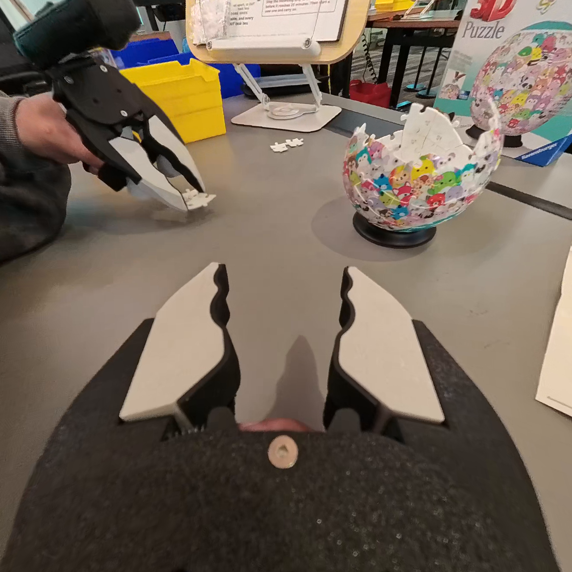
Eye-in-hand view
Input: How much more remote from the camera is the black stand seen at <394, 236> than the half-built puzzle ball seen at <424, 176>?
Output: 7.4 cm
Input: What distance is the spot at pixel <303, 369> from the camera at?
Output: 18.1 cm
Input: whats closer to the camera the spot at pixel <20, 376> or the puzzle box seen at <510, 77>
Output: the spot at pixel <20, 376>
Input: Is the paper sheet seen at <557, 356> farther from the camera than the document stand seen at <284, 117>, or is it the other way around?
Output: the document stand
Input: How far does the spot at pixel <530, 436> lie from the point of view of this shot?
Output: 14.4 cm
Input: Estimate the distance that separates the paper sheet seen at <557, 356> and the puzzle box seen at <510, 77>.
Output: 38.1 cm
